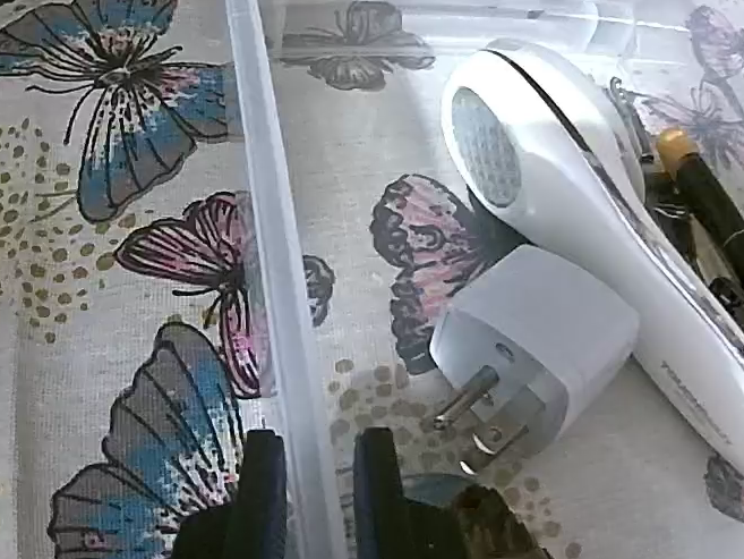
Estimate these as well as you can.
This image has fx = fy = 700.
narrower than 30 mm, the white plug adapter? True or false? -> false
